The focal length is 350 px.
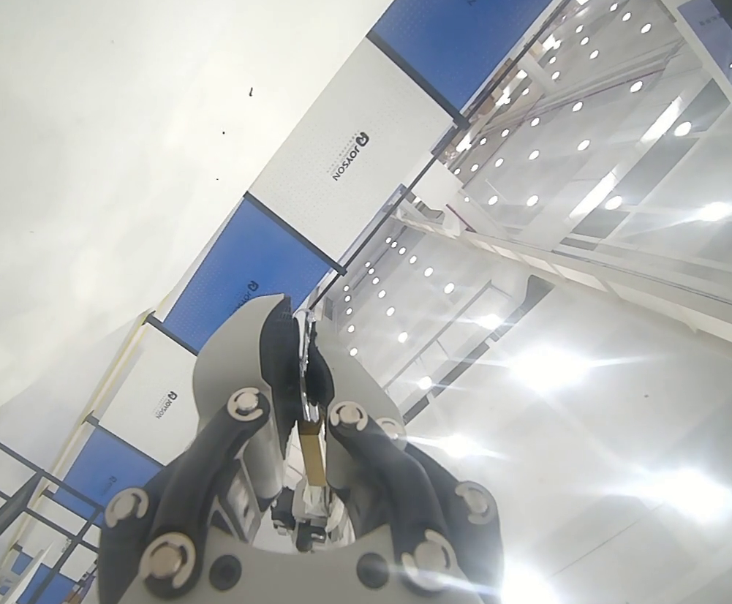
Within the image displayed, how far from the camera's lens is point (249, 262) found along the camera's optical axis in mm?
3125

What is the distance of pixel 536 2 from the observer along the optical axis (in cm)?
260.9

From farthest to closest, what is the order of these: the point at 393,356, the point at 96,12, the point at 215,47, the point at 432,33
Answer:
the point at 393,356
the point at 432,33
the point at 215,47
the point at 96,12

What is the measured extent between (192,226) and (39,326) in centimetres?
20.9

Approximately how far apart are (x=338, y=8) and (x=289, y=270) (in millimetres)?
2905

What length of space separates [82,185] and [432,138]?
3015 millimetres

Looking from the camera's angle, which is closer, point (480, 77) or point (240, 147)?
point (240, 147)

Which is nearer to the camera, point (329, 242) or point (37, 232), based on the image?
point (37, 232)

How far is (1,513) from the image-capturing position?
131.2 cm

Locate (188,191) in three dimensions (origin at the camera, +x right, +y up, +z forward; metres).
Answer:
(-0.156, 0.099, 0.296)

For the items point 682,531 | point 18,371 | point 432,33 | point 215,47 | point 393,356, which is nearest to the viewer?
point 215,47

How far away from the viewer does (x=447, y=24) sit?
2.639 m

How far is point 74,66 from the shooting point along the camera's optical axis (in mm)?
109

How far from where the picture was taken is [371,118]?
2.801 metres

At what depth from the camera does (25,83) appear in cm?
9.5

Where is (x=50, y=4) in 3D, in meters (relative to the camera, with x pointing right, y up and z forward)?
(-0.090, 0.088, 0.087)

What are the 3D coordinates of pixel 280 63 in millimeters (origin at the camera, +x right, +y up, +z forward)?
(-69, 193, 285)

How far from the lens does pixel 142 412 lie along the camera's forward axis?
11.527ft

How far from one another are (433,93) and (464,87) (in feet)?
0.744

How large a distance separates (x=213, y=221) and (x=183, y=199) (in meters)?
0.169

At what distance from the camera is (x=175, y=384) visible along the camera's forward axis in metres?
3.438

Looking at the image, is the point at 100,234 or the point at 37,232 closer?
the point at 37,232

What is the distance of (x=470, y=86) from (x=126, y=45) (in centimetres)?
312.8
